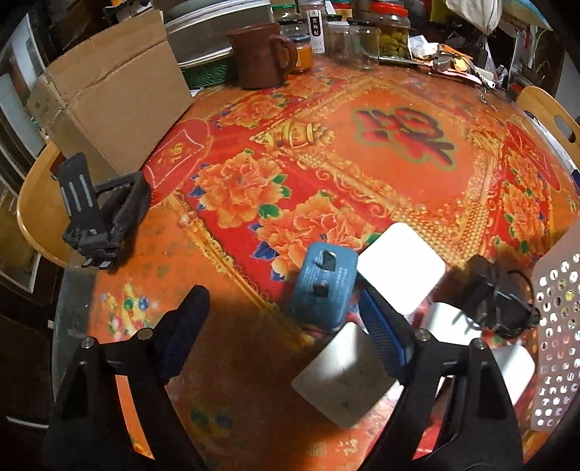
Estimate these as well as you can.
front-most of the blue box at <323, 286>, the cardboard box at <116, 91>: blue box
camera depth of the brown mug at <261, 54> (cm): 31
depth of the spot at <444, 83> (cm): 34
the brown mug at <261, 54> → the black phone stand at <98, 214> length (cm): 36
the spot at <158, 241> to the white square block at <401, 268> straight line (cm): 24
